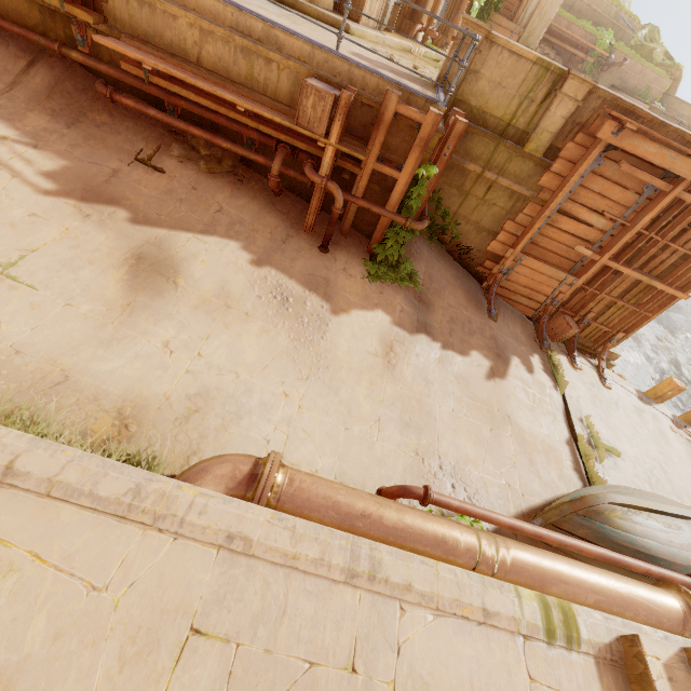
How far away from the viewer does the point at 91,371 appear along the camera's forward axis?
418cm

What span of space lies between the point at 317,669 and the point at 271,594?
1.76 feet

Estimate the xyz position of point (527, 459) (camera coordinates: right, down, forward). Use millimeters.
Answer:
(3486, 2183, 6621)

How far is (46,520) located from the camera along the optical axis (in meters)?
2.31

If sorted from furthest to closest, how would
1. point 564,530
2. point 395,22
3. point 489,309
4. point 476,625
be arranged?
point 395,22 > point 489,309 > point 564,530 > point 476,625

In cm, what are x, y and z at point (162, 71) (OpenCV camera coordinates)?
(-320, -478, 604)

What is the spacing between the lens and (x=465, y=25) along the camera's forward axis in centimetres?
661

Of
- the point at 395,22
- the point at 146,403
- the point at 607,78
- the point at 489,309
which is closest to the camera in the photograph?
the point at 146,403

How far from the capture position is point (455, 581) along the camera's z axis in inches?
114

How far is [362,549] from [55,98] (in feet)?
29.1

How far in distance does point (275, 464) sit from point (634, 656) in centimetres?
351

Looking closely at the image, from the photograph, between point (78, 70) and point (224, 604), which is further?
point (78, 70)

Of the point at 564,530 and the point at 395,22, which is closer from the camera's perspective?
the point at 564,530

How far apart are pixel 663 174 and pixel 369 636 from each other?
405 inches

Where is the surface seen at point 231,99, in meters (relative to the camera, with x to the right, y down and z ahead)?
(-1.93, -4.16, 5.86)

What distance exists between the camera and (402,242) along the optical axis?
24.2 ft

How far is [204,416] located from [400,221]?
5.27 meters

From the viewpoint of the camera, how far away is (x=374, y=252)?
7883mm

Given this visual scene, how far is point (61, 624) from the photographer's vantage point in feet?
6.67

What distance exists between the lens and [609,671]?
9.43ft

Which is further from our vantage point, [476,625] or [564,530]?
[564,530]

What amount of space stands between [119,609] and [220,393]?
2.88 metres

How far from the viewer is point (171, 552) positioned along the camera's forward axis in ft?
7.94
